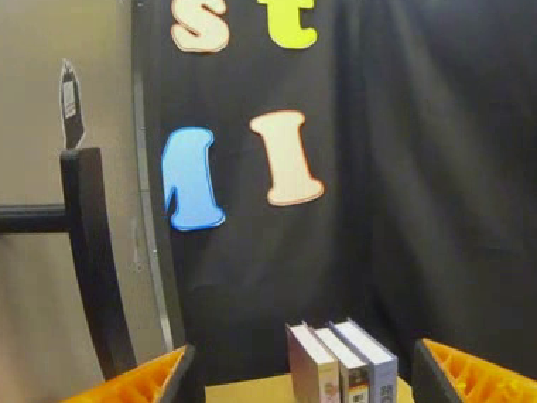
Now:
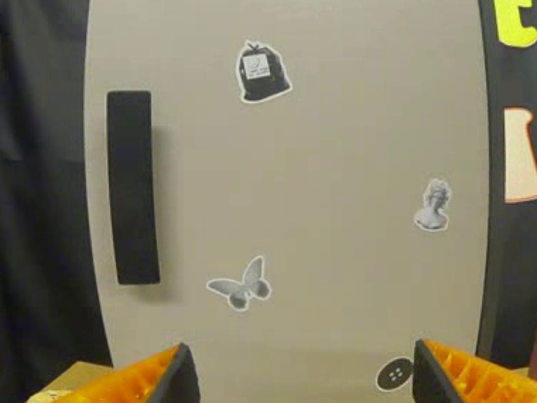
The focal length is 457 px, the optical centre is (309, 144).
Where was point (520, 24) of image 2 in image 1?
[299, 26]
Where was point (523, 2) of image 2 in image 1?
[305, 3]
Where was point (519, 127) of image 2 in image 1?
[288, 130]
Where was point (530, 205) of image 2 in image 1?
[300, 208]
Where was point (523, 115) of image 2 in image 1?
[294, 117]
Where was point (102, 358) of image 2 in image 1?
out of view
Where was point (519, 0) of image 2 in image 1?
[300, 2]
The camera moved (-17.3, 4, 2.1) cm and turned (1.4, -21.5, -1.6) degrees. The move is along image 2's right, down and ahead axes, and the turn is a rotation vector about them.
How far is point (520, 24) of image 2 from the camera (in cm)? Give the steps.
Match in image 1: (299, 26)
Lens distortion: too large to triangulate
Depth ≈ 112.8 cm
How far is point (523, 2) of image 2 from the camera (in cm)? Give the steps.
Match in image 1: (305, 3)
Lens distortion: too large to triangulate
Depth ≈ 113.3 cm
